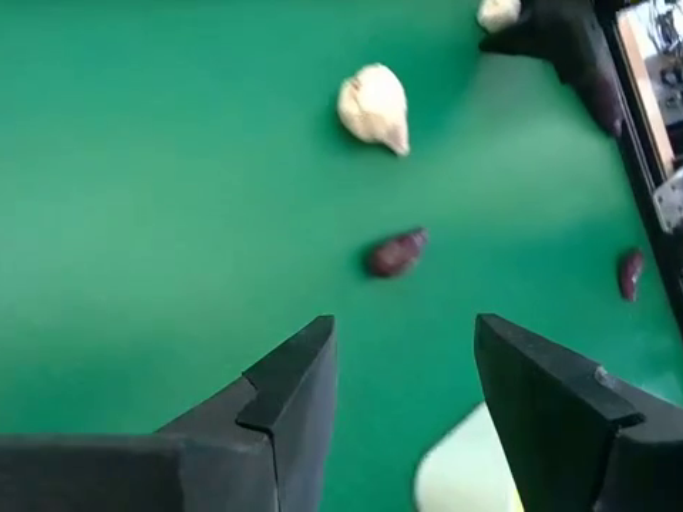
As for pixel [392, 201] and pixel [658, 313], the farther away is pixel [658, 313].
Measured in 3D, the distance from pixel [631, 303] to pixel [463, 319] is 28.3 cm.
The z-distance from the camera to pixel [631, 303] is 50.3 cm.
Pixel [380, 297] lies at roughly 30.4 cm from the camera.
